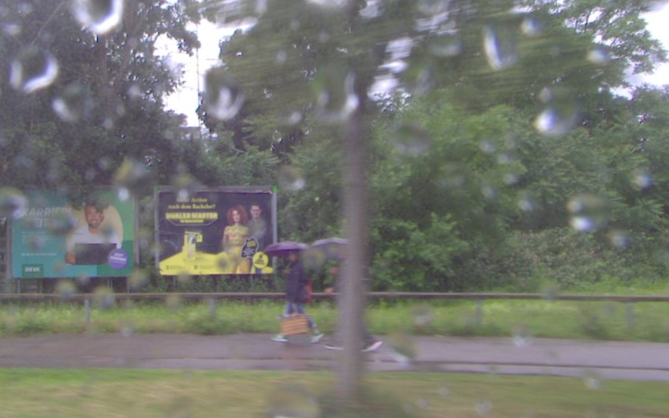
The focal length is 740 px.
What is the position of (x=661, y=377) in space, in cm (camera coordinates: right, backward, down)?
(407, -975, 205)

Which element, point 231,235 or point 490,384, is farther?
point 231,235

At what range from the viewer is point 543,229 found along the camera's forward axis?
3193 centimetres

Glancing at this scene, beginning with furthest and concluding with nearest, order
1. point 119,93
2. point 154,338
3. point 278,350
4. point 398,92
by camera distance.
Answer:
point 119,93 → point 154,338 → point 278,350 → point 398,92

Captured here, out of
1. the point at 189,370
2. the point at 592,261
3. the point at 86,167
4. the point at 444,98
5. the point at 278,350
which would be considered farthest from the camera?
the point at 592,261

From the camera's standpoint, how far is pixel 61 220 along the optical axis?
70.2 feet

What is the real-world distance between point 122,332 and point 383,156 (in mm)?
12314

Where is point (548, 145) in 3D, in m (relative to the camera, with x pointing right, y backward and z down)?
(8.89, -32.53, -2.54)

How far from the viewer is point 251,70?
6044mm

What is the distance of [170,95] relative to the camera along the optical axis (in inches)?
926

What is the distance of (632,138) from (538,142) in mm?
9886

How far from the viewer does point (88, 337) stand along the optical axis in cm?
1338

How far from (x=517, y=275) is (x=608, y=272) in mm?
5285

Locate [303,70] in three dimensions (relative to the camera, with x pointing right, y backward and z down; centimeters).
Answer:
(-28, -632, -111)

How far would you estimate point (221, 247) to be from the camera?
75.0ft

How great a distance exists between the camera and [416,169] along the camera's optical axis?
74.3ft

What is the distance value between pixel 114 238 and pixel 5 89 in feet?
16.7

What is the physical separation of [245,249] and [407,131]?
6367 millimetres

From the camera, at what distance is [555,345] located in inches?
492

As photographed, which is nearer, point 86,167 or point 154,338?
point 154,338

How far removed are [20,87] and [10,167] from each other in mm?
2471

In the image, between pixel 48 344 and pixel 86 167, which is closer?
pixel 48 344

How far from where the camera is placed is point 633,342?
1292 centimetres
